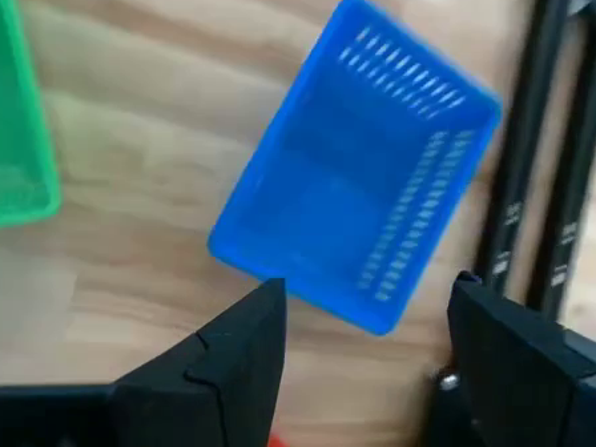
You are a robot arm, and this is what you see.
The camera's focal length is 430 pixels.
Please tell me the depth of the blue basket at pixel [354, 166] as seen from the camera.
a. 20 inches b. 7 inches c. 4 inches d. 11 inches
d. 11 inches
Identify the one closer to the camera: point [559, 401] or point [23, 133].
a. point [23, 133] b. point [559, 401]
b. point [559, 401]
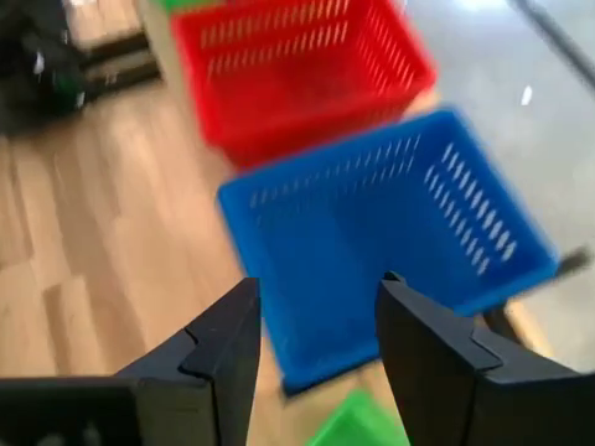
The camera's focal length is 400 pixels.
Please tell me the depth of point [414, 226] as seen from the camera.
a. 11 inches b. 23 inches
a. 11 inches
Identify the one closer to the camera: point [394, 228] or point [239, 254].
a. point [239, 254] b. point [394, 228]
a. point [239, 254]
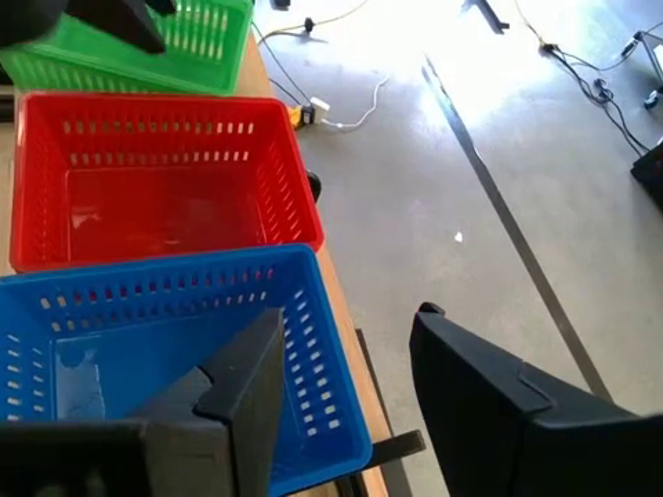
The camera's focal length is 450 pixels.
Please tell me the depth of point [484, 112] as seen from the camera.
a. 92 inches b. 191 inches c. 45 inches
a. 92 inches
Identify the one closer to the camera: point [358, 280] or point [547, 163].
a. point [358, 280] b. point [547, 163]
a. point [358, 280]
